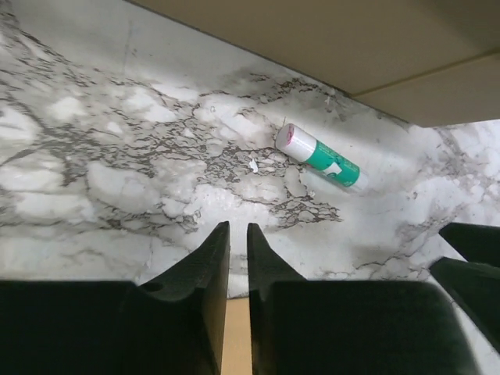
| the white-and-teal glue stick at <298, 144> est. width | 1.8 centimeters |
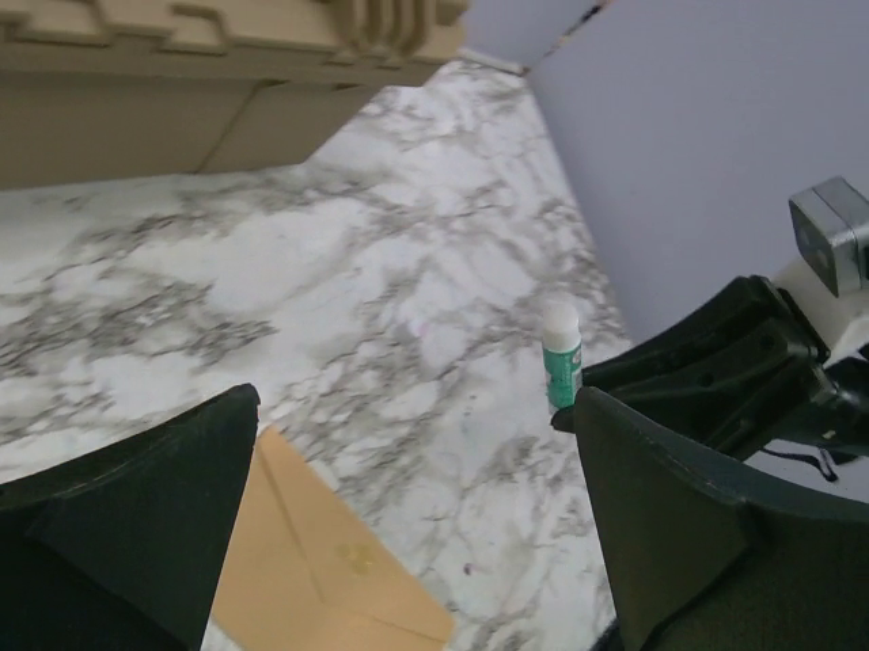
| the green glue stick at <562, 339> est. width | 1.9 centimeters |
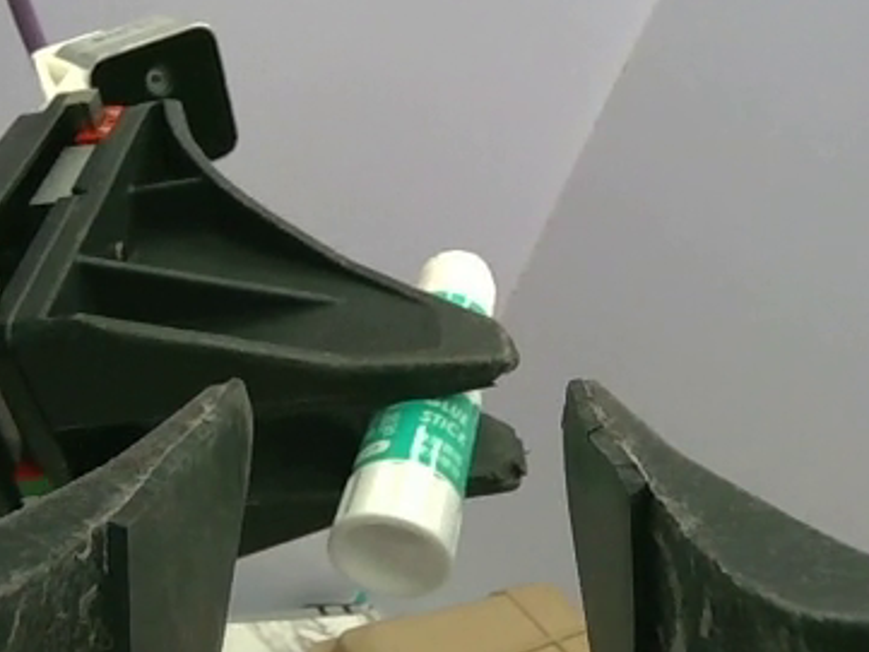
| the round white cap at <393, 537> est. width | 1.8 centimeters |
